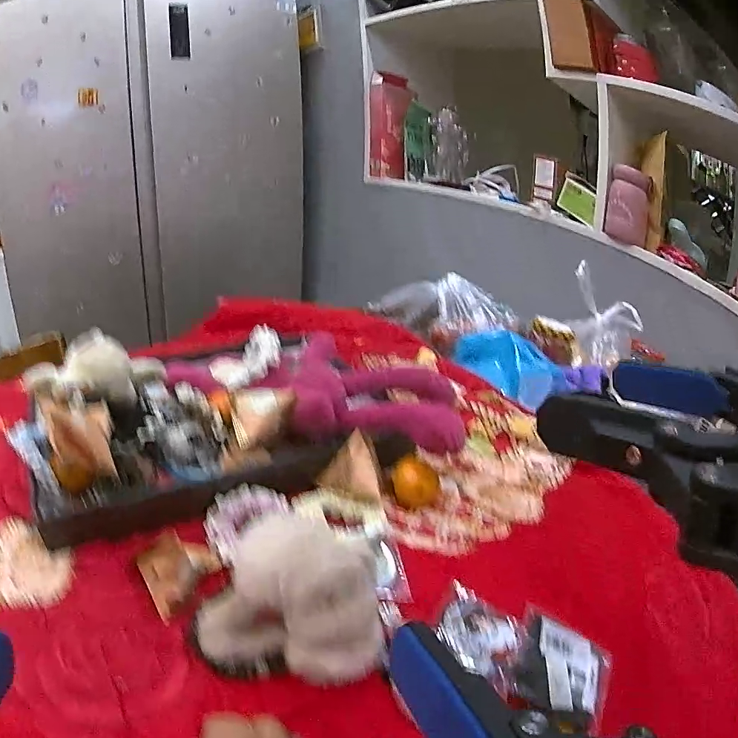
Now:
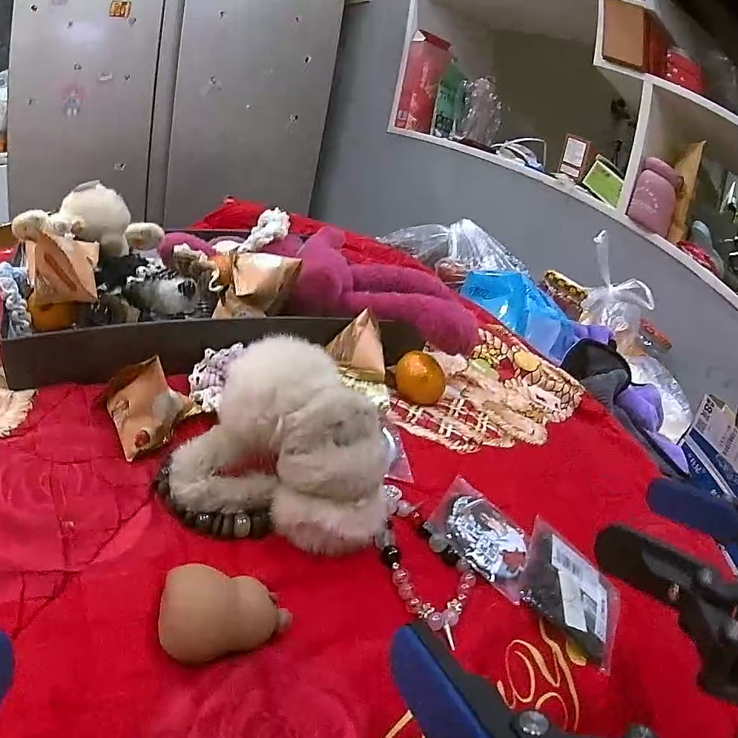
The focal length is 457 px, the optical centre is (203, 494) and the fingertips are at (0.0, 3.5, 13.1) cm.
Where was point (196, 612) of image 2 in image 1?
out of view
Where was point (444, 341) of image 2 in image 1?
[434, 447]
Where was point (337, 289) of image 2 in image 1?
[330, 415]
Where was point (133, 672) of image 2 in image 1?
out of view
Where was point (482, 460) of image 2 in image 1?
[475, 561]
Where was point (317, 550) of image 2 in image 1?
[324, 685]
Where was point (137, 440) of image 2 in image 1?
[169, 603]
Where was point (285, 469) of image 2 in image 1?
[291, 630]
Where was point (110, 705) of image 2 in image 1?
out of view
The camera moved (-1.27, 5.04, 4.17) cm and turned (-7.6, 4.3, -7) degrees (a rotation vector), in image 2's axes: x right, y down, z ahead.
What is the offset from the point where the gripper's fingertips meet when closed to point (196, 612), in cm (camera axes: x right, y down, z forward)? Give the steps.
Same point in image 1: out of view, so can't triangulate
Depth ≈ 14.4 cm
Right of the camera = (x − centre x) × depth ÷ focal length = (196 − 203) × 14.4 ÷ 457 = -0.2 cm
Down from the camera = (y − centre y) × depth ÷ focal length = (612 − 494) × 14.4 ÷ 457 = 3.7 cm
From the fingertips = (right, down, depth) − fingertips = (-0.2, 3.7, 14.4) − (0.0, 3.5, 13.1) = (-0.2, 0.2, 1.3) cm
Is that point where the fingertips would close? maybe
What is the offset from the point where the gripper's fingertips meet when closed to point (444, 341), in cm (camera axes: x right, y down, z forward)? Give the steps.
Same point in image 1: (434, 447)
Lens distortion: too large to triangulate
Depth ≈ 26.2 cm
Right of the camera ≈ 16.2 cm
Down from the camera ≈ -10.3 cm
From the fingertips = (right, down, depth) − fingertips = (16.2, -10.3, 26.2) − (0.0, 3.5, 13.1) = (16.2, -13.8, 13.1) cm
Is that point where the fingertips would close? no
